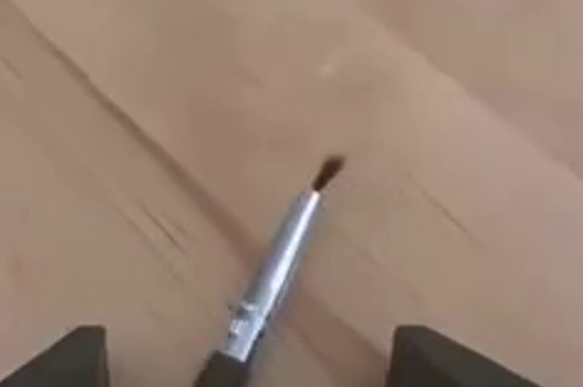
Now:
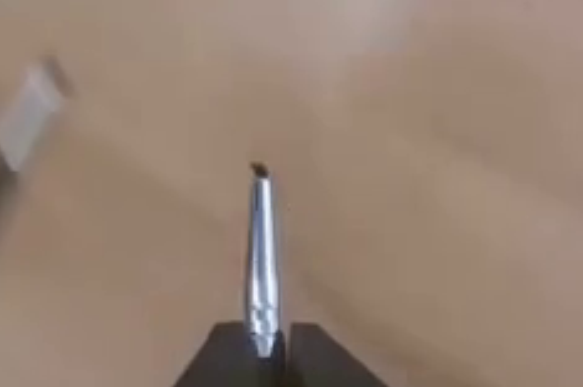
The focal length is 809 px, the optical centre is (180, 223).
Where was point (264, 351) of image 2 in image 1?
on the gripper
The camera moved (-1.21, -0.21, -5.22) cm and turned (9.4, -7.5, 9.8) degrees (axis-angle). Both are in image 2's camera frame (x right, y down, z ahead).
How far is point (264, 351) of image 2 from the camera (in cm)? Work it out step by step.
Match in image 1: it moves with the camera, so can't triangulate
Estimated depth ≈ 9.7 cm
